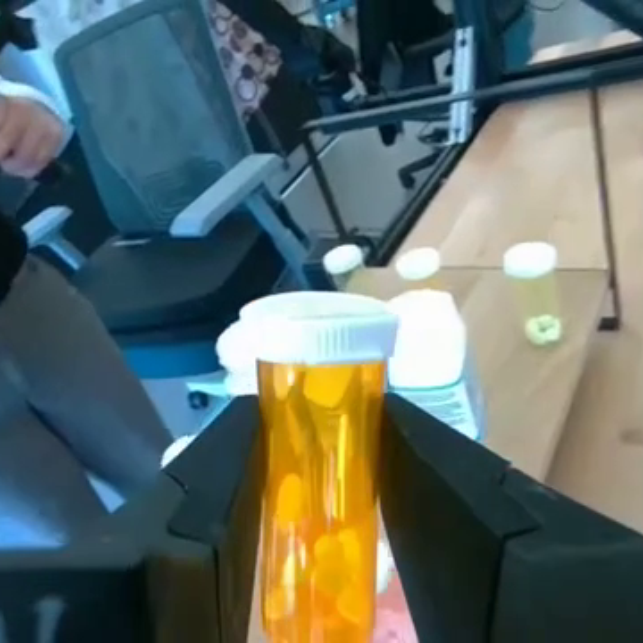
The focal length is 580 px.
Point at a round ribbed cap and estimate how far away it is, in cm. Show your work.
Position in the image: (315, 329)
Opposite edges: (247, 327), (395, 327)
Apparent size = 395 - 247 = 148 px
Physical size ≈ 2.4 cm
Depth = focal length * physical size / apparent size = 580 * 2.4 / 148 = 9.4 cm
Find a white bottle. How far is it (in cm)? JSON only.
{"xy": [434, 383], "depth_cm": 28.3}
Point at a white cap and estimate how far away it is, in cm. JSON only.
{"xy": [529, 258], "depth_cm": 32.3}
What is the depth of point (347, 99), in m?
0.916
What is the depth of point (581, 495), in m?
0.312
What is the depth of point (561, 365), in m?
0.331
